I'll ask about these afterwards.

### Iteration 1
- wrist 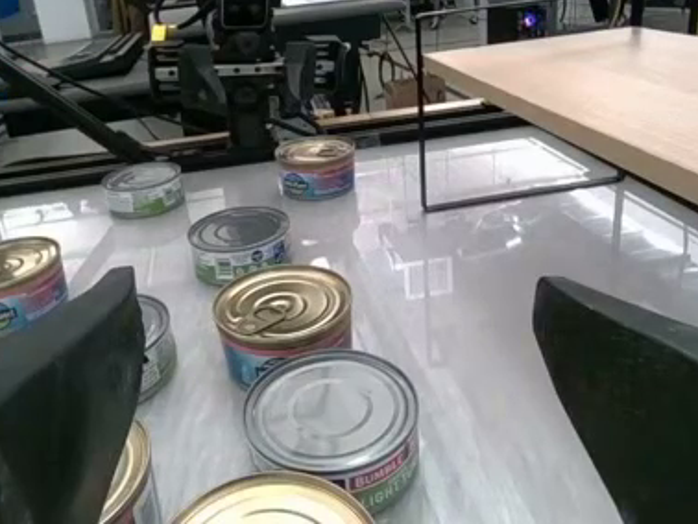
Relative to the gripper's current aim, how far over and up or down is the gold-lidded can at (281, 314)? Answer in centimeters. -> Left: 1.6 cm; down: 13.3 cm.

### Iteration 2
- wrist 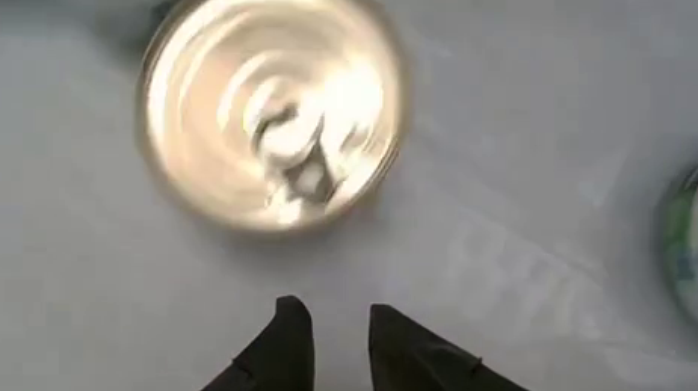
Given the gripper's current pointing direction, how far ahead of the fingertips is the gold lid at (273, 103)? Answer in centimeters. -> 6.3 cm.
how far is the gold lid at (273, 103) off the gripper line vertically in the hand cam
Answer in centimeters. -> Up: 4.1 cm.

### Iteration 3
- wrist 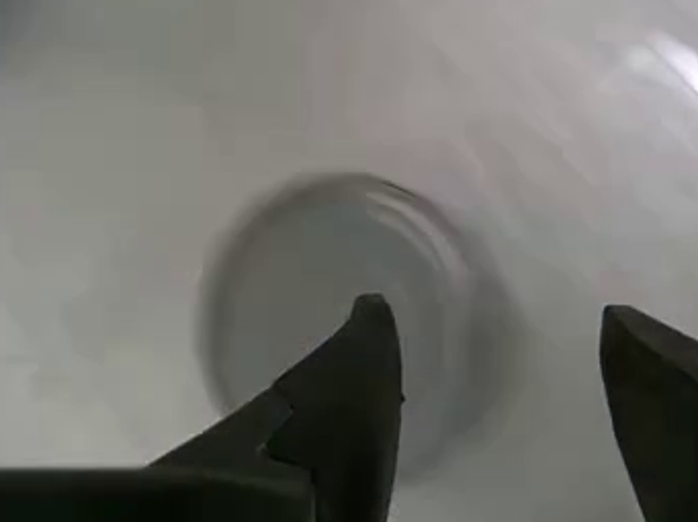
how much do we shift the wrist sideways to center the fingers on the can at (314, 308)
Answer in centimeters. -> Left: 4.6 cm.
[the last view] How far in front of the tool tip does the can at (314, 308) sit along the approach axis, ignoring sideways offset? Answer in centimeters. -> 7.1 cm.
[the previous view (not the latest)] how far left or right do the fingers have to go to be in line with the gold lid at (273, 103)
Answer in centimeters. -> Left: 1.7 cm.
